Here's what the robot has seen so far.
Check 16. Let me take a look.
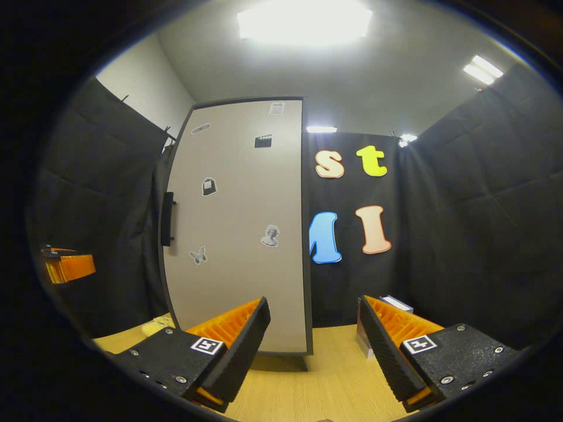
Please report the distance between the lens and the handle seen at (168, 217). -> Its depth is about 40.9 cm.
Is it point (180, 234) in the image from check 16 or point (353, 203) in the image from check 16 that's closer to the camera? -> That's point (180, 234) in the image from check 16.
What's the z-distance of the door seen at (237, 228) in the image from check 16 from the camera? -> About 40.4 cm.
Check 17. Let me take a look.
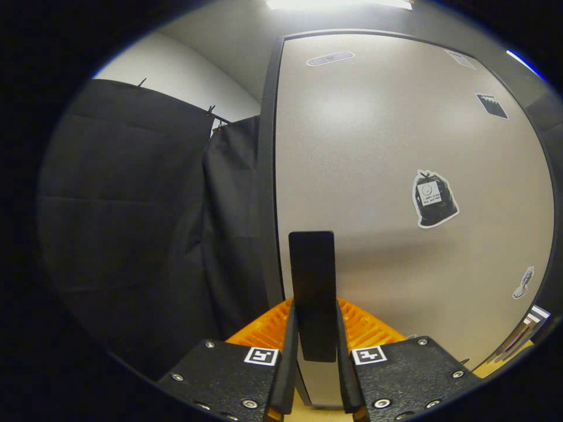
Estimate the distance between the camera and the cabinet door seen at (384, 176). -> Its depth is about 13.5 cm.
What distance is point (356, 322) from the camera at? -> Its depth is about 8.5 cm.
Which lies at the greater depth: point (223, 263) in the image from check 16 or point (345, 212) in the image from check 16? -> point (345, 212) in the image from check 16
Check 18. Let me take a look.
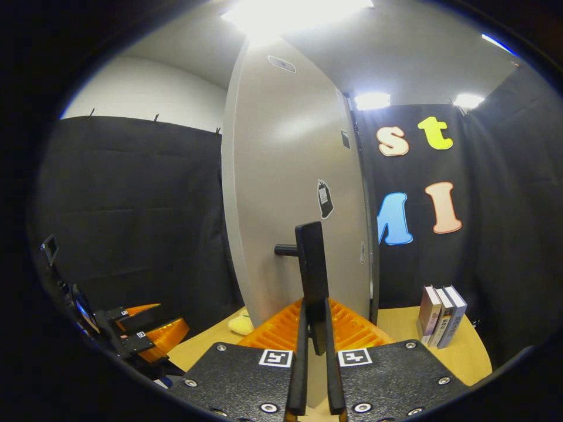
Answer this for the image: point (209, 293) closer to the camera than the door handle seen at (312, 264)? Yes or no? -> No.
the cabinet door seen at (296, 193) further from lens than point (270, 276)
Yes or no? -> Yes.
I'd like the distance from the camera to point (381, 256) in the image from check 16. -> About 84.4 cm from the camera.
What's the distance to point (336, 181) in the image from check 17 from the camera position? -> Its depth is about 15.3 cm.
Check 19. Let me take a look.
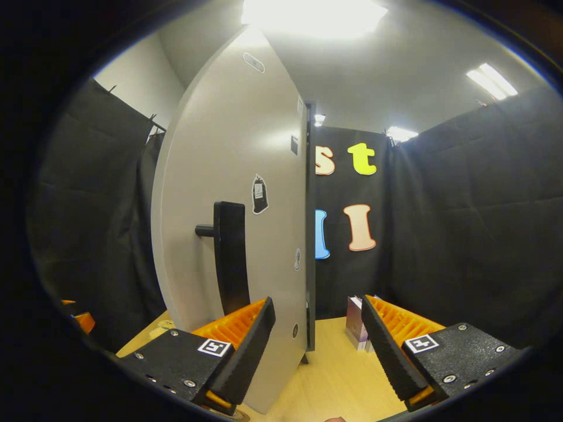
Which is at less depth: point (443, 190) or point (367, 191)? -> Point (443, 190), by the look of it.
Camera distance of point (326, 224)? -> It's roughly 98.6 cm from the lens.
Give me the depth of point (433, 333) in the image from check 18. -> The camera is 31.3 cm from point (433, 333) in the image from check 18.
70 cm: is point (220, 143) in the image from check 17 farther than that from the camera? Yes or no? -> Yes.
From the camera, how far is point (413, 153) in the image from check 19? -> 86.6 cm.
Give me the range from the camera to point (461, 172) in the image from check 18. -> Roughly 61.1 cm.
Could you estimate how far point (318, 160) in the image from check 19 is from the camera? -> It's 108.0 cm away.
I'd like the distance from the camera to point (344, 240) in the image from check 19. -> Maybe 95.9 cm.
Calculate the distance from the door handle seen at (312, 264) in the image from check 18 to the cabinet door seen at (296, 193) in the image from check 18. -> They're about 7.9 cm apart.
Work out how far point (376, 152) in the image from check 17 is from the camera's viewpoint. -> Estimated at 13.8 cm.
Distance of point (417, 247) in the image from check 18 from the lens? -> Roughly 72.7 cm from the viewpoint.
